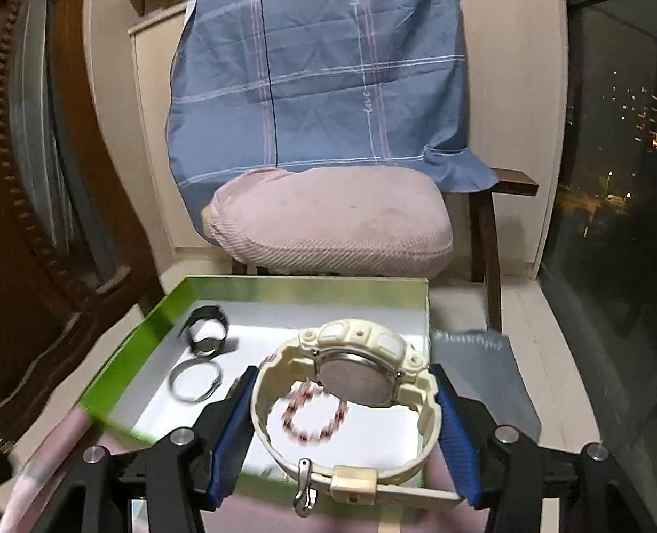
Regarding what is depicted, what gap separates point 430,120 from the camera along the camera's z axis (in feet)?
2.856

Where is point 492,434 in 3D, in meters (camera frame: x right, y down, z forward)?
(0.042, 0.043, 0.068)

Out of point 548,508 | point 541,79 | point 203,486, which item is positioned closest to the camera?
point 203,486

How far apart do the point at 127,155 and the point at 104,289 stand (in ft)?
3.560

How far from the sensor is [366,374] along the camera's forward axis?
10.8cm

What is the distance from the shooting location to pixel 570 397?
0.652 meters

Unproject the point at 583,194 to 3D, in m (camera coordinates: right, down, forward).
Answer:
(0.801, -0.248, 0.794)

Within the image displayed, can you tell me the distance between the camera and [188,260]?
146.3 cm

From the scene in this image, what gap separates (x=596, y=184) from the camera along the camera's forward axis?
713mm

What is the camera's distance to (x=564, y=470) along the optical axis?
5.5cm

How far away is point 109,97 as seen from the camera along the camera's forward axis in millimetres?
928

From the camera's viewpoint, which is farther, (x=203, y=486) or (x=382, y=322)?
(x=382, y=322)

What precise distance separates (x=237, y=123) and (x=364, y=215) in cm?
71.2

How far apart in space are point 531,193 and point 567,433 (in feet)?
2.101

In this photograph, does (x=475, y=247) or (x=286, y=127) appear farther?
(x=475, y=247)

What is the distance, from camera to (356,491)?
0.234 feet

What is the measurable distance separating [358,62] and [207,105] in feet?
1.615

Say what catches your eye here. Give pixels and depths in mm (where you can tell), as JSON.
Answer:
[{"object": "red bead bracelet", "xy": [314, 416]}, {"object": "box", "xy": [137, 342], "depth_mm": 286}, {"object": "pink cushion", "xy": [335, 219], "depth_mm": 442}, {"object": "black watch", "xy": [207, 330], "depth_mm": 384}, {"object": "cream watch", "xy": [351, 400], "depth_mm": 118}]
